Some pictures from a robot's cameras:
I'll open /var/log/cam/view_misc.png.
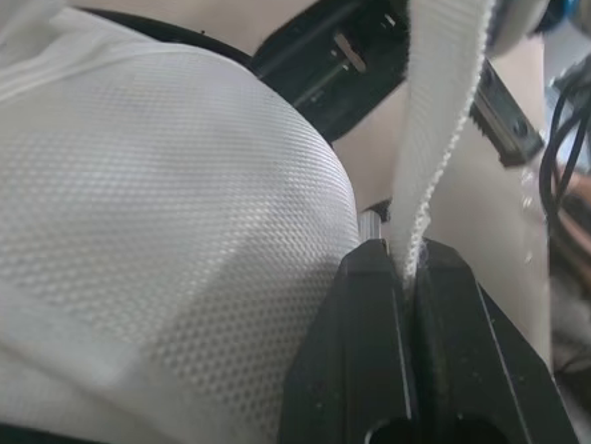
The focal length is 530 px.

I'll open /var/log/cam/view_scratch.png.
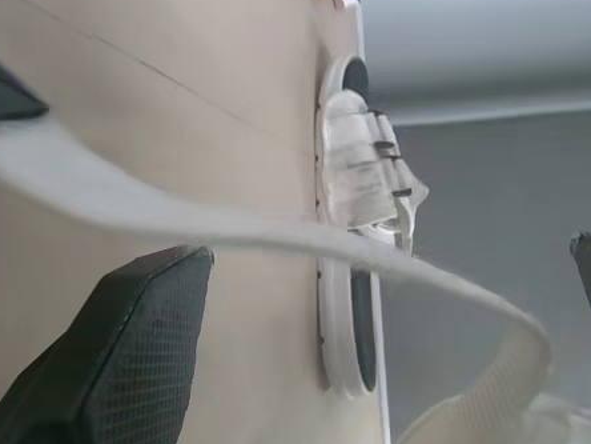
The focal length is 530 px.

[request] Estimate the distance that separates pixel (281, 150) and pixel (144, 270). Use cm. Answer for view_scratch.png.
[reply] roughly 24 centimetres
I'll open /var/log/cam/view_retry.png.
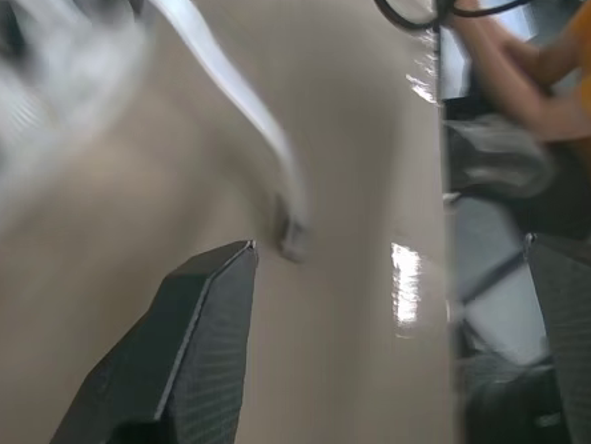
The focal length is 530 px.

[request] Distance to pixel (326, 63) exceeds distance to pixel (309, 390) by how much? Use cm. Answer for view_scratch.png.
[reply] roughly 14 centimetres
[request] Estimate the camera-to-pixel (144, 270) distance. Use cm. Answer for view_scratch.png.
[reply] roughly 8 centimetres
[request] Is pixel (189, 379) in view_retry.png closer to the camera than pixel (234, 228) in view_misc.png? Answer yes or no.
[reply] yes
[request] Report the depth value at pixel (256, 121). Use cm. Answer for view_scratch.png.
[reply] roughly 27 centimetres
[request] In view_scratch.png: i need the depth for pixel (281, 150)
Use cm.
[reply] roughly 31 centimetres
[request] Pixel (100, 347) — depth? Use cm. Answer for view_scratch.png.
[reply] roughly 6 centimetres
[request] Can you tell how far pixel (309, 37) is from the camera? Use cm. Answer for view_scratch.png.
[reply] roughly 41 centimetres
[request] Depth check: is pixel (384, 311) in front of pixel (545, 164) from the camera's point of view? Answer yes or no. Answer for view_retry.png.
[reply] yes
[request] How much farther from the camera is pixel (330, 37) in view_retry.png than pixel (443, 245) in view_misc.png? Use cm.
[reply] 23 centimetres
